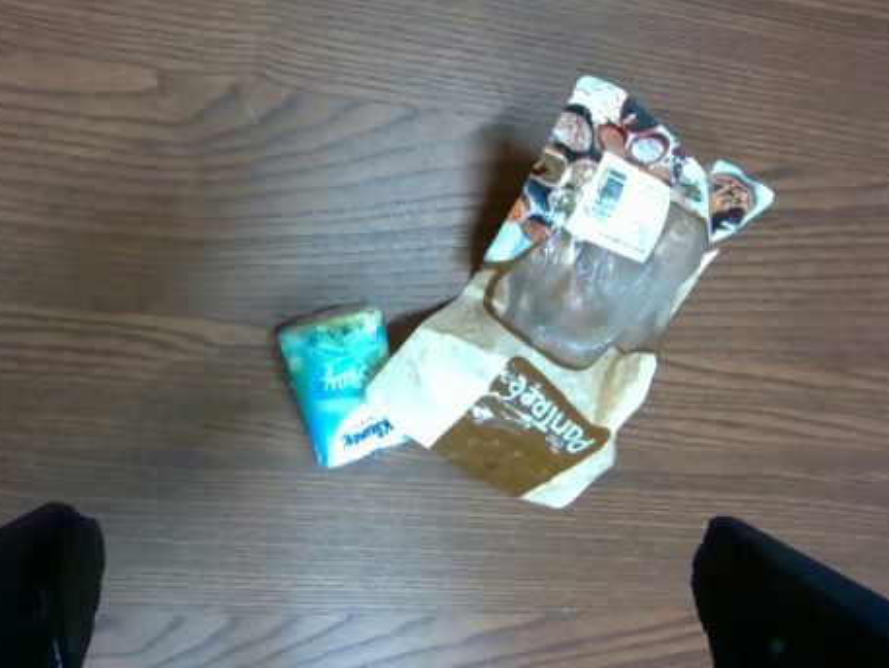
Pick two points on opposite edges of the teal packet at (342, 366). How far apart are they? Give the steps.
Physical span: about 7.5 cm
Edge pixels: (324, 311), (371, 451)
Span in the image = sqrt((371 - 324)^2 + (451 - 311)^2) = 148 px
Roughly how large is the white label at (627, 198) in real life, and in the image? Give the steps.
Physical span: about 3.8 cm
Edge pixels: (604, 245), (641, 171)
Span in the image = sqrt((641 - 604)^2 + (245 - 171)^2) = 83 px
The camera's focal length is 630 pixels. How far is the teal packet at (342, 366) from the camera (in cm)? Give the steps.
Depth = focal length * physical span / span in the image = 630 * 7.5 / 148 = 31.9 cm
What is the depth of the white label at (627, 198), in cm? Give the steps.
Depth = focal length * physical span / span in the image = 630 * 3.8 / 83 = 28.8 cm
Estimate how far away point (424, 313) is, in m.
0.347
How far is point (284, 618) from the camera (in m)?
0.350
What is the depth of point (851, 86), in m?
0.380
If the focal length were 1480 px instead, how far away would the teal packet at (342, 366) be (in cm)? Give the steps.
Depth = focal length * physical span / span in the image = 1480 * 7.5 / 148 = 75.0 cm
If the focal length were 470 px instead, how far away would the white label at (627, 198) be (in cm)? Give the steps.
Depth = focal length * physical span / span in the image = 470 * 3.8 / 83 = 21.5 cm
